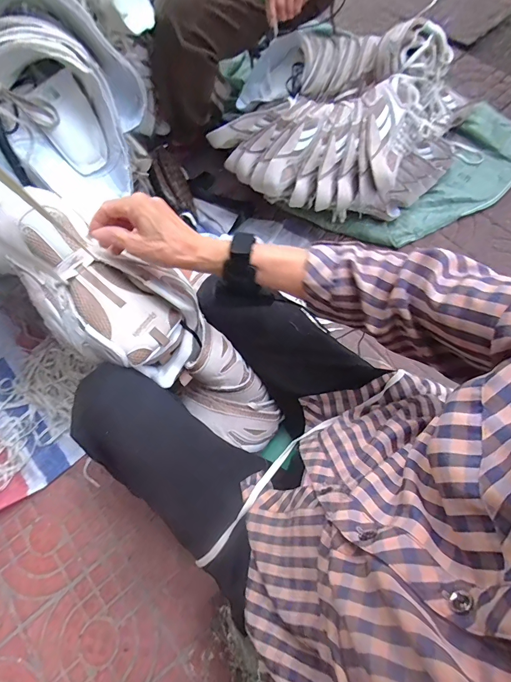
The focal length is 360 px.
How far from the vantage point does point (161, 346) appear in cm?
43.2

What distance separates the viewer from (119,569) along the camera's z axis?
0.77m

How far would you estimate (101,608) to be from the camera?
2.462 feet

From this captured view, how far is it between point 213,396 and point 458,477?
1.160 ft

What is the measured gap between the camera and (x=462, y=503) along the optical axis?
196mm

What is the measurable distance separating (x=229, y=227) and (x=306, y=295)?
74.7cm

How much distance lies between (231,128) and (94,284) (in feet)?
2.07

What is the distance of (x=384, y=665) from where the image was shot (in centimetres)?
17.7

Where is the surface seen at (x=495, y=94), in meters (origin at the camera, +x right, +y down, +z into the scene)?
(0.733, -0.751, 1.129)

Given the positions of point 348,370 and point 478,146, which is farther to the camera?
point 478,146

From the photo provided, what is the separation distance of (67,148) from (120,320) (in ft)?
1.19

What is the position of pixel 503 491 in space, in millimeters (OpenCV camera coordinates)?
(119, 72, 175)

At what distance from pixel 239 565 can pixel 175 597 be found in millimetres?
495

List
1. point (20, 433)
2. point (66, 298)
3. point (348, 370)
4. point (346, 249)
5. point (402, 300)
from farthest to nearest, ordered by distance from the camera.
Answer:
point (20, 433), point (348, 370), point (66, 298), point (346, 249), point (402, 300)

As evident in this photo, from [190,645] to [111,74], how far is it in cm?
104.0

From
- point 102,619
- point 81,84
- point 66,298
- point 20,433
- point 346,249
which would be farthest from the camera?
point 20,433

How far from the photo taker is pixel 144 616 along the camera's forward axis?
0.74 m

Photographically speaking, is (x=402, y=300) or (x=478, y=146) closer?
(x=402, y=300)

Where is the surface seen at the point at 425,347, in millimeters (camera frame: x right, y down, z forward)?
(151, 6, 326)

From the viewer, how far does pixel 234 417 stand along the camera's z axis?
0.51 meters

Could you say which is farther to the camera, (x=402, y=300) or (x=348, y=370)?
(x=348, y=370)

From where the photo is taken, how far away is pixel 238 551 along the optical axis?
39.1 cm

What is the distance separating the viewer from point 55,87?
0.56 metres
